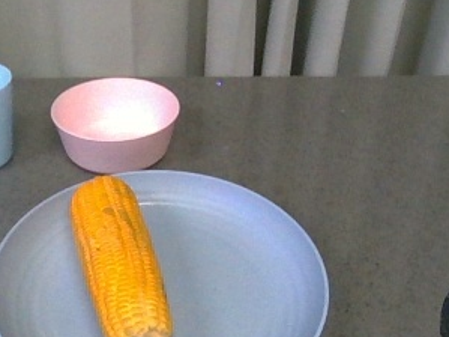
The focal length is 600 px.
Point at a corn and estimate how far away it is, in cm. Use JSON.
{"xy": [117, 255], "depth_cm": 37.6}
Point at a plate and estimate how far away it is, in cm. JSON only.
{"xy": [244, 273], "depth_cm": 42.4}
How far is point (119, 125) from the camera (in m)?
0.600
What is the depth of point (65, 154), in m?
0.567
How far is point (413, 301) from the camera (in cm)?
40.8
